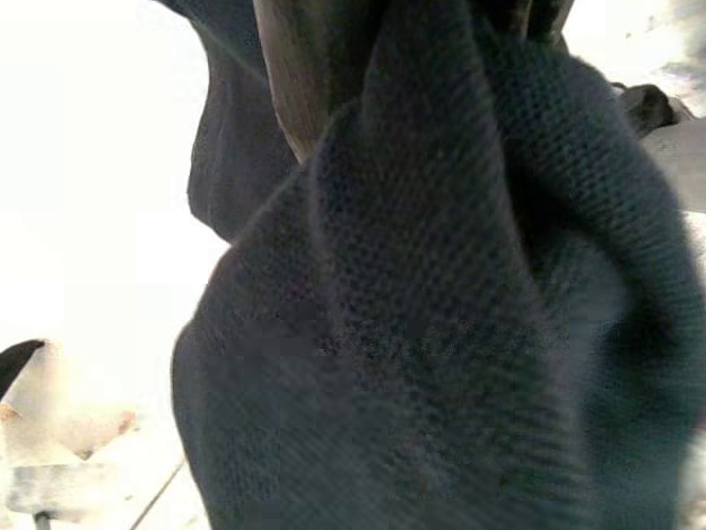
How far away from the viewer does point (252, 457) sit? Close to 69 mm.
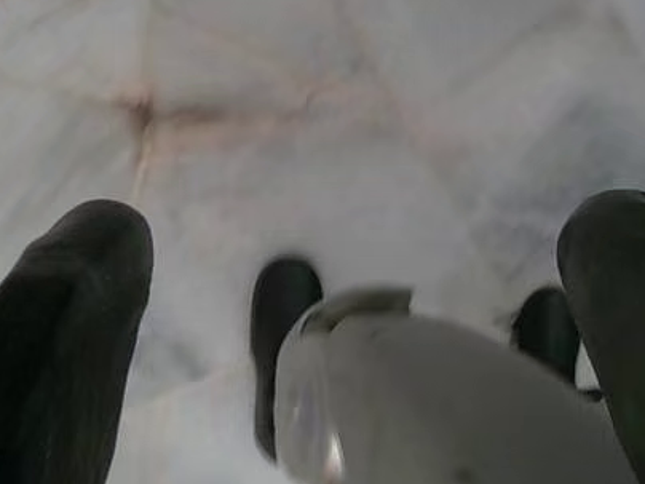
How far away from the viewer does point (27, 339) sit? Close to 64 mm.
